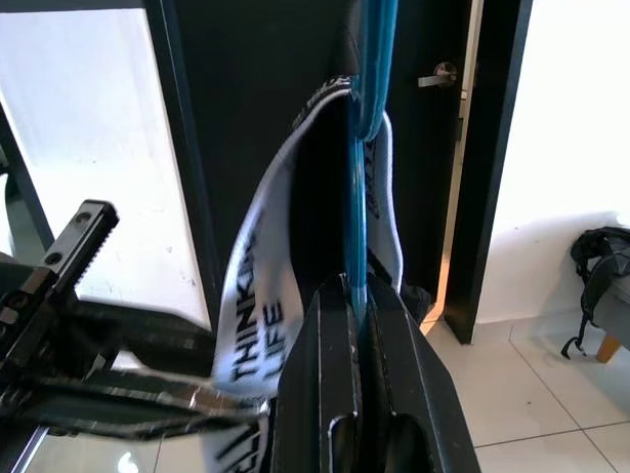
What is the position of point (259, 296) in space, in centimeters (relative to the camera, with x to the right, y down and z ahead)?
(-1.5, 1.6, 11.4)

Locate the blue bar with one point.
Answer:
(369, 93)

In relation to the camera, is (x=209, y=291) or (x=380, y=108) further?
(x=209, y=291)

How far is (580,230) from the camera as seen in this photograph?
1.11 metres

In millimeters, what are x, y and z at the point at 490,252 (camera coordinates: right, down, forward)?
(480, 45, 1127)

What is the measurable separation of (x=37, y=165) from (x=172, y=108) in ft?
1.07

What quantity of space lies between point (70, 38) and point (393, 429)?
0.99 m

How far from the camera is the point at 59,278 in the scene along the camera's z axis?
157 millimetres

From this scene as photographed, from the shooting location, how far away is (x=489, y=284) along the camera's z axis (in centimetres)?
117.1

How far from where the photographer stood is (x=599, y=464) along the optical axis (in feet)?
3.01

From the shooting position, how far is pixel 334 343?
0.245 ft

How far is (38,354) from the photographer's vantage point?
143mm

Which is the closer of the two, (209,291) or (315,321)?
(315,321)

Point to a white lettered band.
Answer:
(255,319)

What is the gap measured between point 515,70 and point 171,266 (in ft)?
3.11

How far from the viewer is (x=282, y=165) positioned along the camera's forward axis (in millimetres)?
98

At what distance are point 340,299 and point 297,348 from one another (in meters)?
0.01

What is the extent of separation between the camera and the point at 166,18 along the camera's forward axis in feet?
2.72

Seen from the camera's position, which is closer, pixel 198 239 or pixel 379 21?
pixel 379 21
